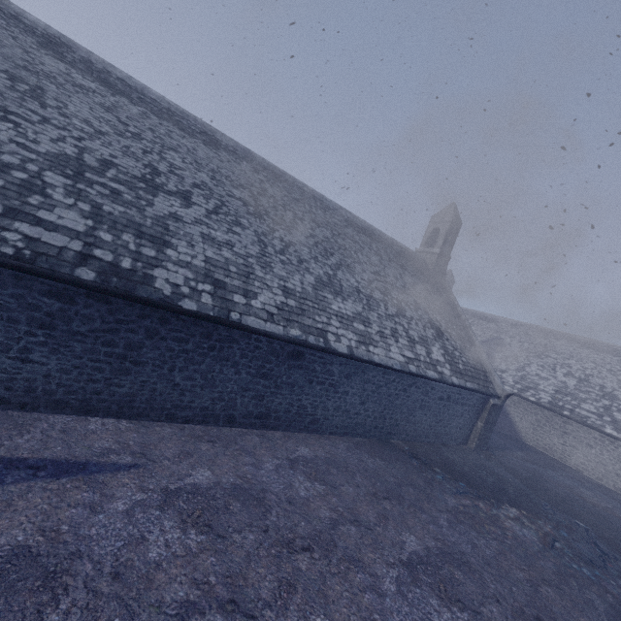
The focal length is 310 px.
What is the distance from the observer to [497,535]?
8297 mm

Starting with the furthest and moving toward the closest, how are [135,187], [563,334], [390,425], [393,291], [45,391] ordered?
[563,334] → [393,291] → [390,425] → [135,187] → [45,391]

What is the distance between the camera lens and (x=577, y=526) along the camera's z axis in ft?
35.6

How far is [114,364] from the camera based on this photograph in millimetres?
6801

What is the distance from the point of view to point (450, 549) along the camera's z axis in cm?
696

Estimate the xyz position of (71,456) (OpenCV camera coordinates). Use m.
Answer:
(-4.26, 2.60, 5.53)

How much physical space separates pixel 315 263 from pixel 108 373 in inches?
291

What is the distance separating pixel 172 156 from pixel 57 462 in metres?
8.92

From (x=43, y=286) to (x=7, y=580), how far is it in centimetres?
456

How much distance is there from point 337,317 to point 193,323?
193 inches

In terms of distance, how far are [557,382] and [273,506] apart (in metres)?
24.8

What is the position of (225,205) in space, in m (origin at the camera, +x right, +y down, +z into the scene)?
(-2.80, -3.47, 10.24)

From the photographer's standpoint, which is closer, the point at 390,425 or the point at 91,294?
the point at 91,294

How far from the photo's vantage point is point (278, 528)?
570 centimetres

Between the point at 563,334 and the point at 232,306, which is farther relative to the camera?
the point at 563,334

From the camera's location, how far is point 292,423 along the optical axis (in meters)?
9.66

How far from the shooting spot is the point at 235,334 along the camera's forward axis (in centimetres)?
805

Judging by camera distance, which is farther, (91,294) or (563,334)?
(563,334)

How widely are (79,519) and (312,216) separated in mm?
12221

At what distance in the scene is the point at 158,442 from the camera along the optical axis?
680 centimetres

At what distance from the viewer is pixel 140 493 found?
5.31 metres

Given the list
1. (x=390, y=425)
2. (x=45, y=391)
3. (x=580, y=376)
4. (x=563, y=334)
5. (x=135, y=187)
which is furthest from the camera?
(x=563, y=334)

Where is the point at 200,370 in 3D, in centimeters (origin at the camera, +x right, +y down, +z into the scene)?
(-277, 150, 780)
